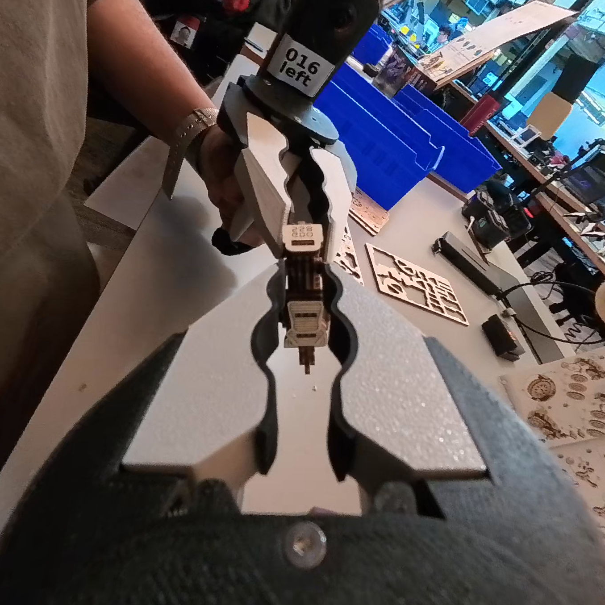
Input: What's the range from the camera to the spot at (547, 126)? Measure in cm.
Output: 243.8 cm
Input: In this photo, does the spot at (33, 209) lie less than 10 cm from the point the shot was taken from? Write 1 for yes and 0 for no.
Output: 0
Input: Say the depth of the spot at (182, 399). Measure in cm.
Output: 7.7 cm
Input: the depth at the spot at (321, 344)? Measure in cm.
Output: 16.7 cm
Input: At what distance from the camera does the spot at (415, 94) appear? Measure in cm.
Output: 98.7 cm
